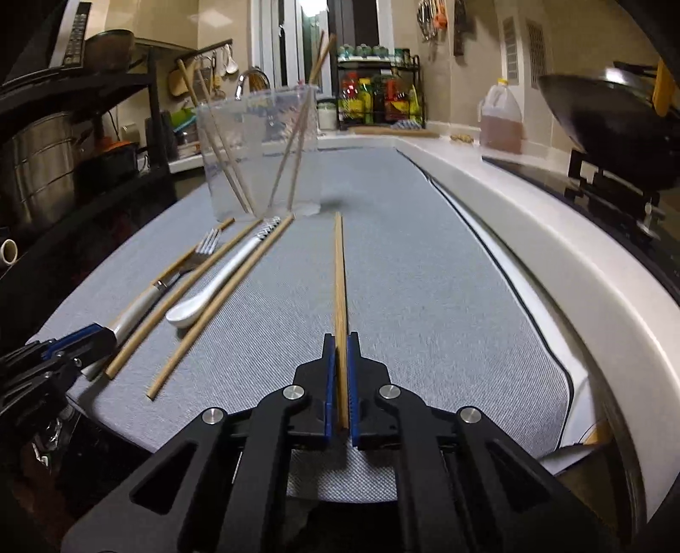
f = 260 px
Estimate how far from the lens the container seen at (259, 153) is. I need it in centimetres.
26.8 cm
Guess how far the spot at (250, 394) is from the lens. I need it in centimetres.
11.5 cm
In terms of distance from the camera, by what margin does the spot at (461, 232) exceed the outermost chopstick seen at (340, 297) in centimetres?
7.6 cm
Estimate how far from the lens the spot at (463, 366) is. I need it in centimetres.
12.2 cm
Give the 3D distance separating the outermost chopstick seen at (340, 297) and the container seen at (259, 153). I need it in centimetres.
20.7 cm
Please give distance of the spot at (249, 316) from the spot at (461, 232). I need it in centimetres.
21.6 cm
Need to know the nearer one: the spot at (452, 206) or the spot at (129, 355).
the spot at (129, 355)
From where this photo was taken, how far away is the spot at (470, 357) in centimetres?
12.6 cm
